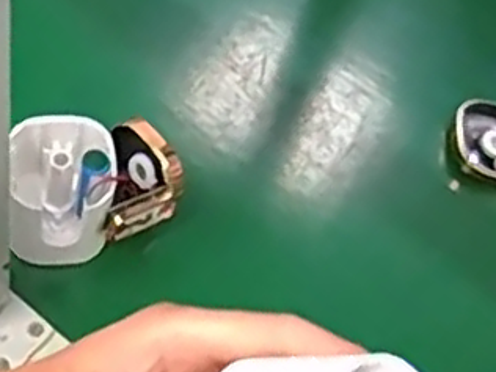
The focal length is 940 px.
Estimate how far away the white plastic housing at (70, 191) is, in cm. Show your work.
Endpoints: (63, 115), (63, 266)
Physical span ≈ 7.9 cm
Apparent span = 266 - 115 = 151 px
Distance from the camera = focal length × physical span / apparent span = 940 × 7.9 / 151 = 49.2 cm
